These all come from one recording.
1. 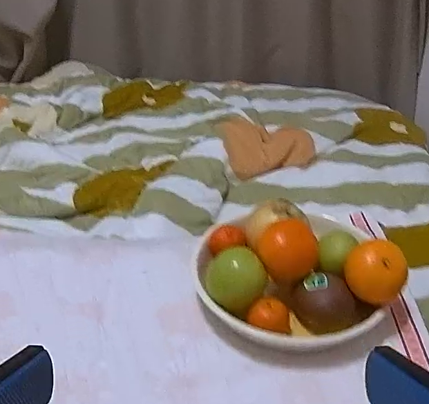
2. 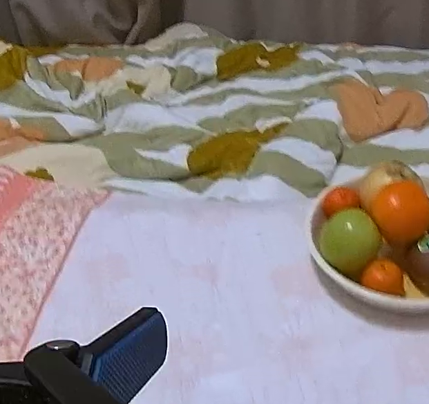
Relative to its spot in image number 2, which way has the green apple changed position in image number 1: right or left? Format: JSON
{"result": "left"}
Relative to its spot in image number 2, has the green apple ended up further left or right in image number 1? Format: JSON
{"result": "left"}
